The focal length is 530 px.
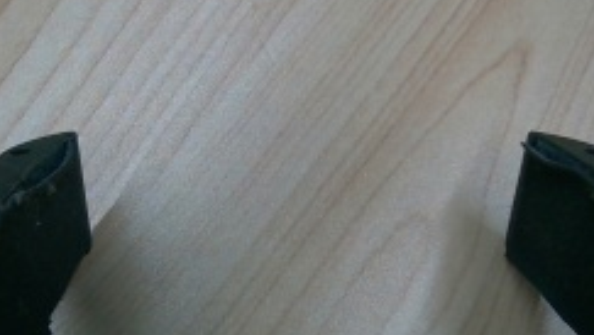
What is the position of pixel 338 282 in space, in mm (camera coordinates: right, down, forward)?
(7, 21, 98)

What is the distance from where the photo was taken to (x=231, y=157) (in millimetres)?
108

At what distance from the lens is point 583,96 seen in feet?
0.392

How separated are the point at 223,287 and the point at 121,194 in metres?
0.028

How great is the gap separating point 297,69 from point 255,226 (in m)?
0.037

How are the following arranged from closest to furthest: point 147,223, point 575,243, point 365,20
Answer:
point 575,243 → point 147,223 → point 365,20

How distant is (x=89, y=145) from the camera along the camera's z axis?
0.107 meters

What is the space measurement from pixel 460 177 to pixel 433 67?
0.027 metres

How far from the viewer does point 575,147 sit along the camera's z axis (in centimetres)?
8.4

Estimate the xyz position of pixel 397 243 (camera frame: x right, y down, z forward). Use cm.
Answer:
(1.9, 1.4, 10.2)

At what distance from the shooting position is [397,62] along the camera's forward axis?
0.395ft

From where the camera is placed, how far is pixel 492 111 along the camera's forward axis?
116 mm

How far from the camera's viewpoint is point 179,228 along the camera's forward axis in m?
0.101

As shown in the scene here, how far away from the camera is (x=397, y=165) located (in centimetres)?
10.9

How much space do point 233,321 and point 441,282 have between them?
0.128 feet

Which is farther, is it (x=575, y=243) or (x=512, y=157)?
(x=512, y=157)

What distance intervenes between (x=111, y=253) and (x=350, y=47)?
6.8 cm

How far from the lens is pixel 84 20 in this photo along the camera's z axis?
12.0 centimetres

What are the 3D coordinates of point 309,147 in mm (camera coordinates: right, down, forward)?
(2, -4, 110)

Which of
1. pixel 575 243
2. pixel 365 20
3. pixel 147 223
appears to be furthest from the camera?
pixel 365 20

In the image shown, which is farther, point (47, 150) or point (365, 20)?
point (365, 20)

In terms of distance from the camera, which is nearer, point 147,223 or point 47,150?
point 47,150

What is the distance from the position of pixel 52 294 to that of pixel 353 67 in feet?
0.252
